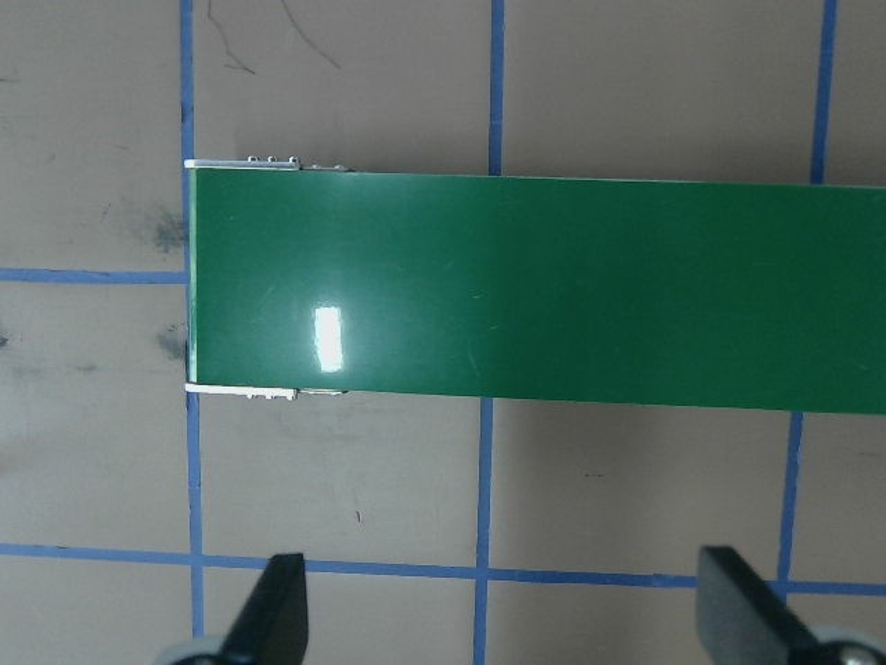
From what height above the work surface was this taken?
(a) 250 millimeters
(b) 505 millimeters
(b)
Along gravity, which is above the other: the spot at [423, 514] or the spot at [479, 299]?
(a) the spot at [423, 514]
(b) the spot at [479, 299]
(b)
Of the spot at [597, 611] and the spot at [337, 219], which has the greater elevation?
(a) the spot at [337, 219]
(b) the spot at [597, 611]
(a)
